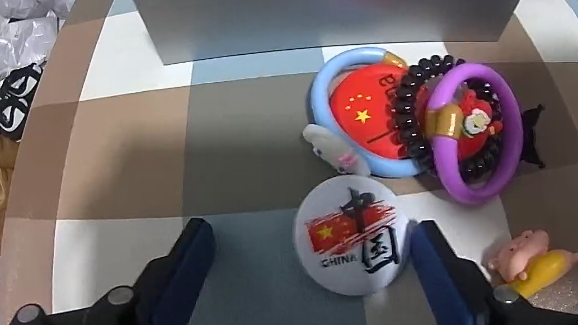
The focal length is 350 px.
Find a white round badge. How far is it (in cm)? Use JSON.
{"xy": [350, 225], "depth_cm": 10.9}
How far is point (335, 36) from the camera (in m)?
0.154
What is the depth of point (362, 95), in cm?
13.6
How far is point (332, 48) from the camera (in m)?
0.159
